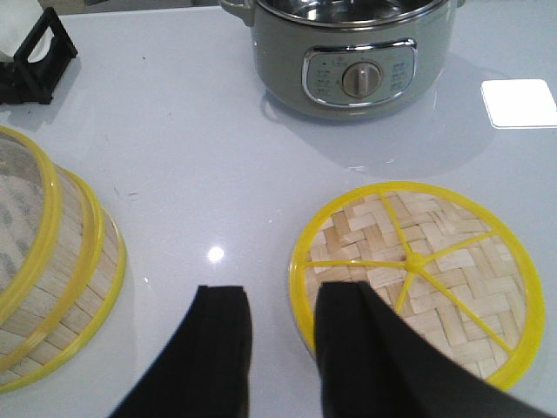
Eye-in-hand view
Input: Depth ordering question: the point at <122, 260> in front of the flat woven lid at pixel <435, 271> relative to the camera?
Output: No
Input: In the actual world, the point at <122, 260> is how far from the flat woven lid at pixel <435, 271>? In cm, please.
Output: I get 30.0 centimetres.
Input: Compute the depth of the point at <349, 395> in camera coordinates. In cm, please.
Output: It's 7.7 centimetres away.
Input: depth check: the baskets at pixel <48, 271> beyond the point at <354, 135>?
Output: No
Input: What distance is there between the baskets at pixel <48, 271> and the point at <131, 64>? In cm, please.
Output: I'd say 41.4 centimetres.
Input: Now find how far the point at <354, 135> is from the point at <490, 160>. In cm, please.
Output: 15.4 centimetres or so.
